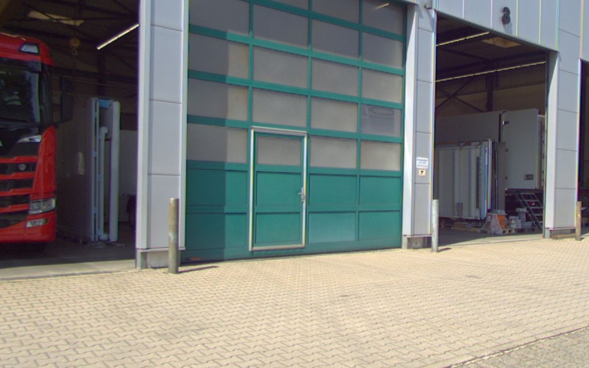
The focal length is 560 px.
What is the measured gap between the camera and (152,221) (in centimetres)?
812

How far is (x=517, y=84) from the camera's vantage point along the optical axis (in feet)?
94.3

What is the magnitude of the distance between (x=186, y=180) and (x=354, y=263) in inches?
114

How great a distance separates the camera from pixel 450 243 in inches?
476

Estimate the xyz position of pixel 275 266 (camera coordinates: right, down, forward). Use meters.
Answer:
(-0.28, 1.20, 8.54)

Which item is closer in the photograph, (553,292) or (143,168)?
(553,292)

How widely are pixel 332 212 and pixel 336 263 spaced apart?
147 cm

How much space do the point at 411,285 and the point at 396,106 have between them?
4.68 metres

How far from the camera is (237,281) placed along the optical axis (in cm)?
738

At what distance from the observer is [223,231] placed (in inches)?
355

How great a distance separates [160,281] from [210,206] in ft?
6.17

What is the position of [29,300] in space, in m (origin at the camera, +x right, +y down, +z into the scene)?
(-2.72, 1.17, 6.12)

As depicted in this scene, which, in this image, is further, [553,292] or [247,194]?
[247,194]

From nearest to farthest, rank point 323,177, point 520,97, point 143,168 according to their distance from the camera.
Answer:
point 143,168
point 323,177
point 520,97

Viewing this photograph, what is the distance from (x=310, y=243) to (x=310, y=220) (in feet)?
1.24

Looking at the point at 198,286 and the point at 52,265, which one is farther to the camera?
the point at 52,265

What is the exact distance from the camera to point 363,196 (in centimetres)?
1066

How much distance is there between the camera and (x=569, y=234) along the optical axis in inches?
562

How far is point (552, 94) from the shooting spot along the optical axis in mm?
14139

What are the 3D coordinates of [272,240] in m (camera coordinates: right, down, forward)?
(-0.36, 0.92, 9.56)

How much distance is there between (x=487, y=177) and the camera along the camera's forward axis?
1639 centimetres

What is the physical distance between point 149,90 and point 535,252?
804cm

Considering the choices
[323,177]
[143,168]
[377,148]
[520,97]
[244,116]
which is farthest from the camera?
[520,97]
